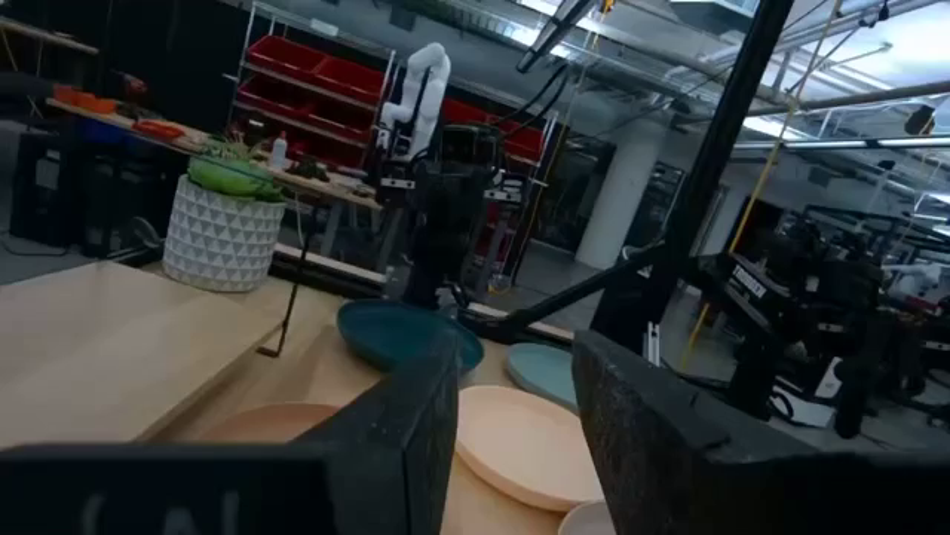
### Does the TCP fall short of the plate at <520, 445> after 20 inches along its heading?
no

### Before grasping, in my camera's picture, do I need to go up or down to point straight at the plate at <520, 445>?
Move the hand down.

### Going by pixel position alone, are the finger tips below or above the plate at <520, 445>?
In the photo, the finger tips are above the plate at <520, 445>.

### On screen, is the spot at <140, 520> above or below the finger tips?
The spot at <140, 520> appears below the finger tips in the picture.

